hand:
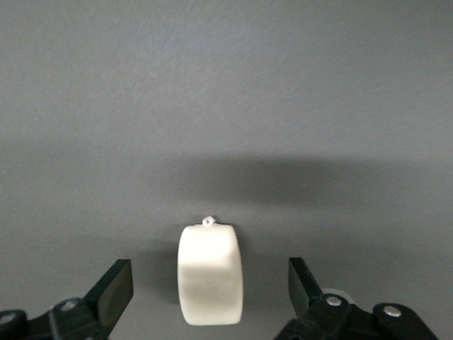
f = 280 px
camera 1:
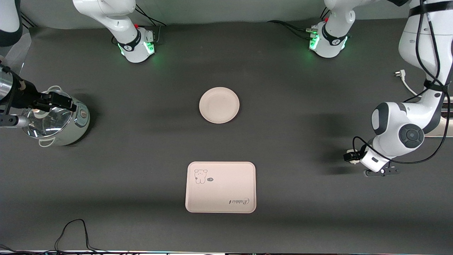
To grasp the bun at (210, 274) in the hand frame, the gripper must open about 3.8 centimeters.
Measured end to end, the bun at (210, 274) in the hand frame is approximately 6.5 centimeters.
